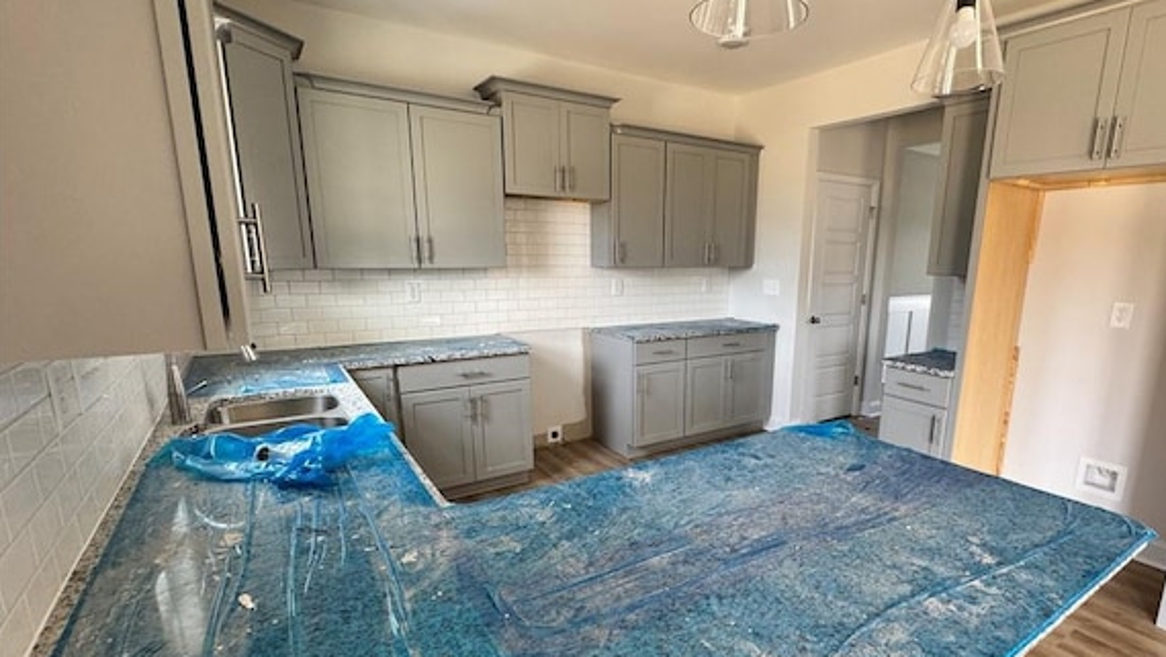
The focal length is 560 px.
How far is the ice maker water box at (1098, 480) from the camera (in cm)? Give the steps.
Edges: (1079, 471), (1124, 483)
Actual size ≈ 25.0 cm
Size in the image = √((1124 − 1079)² + (483 − 471)²) = 47 px
Depth = focal length × actual size ÷ size in the image = 560 × 25.0 ÷ 47 = 297.9 cm
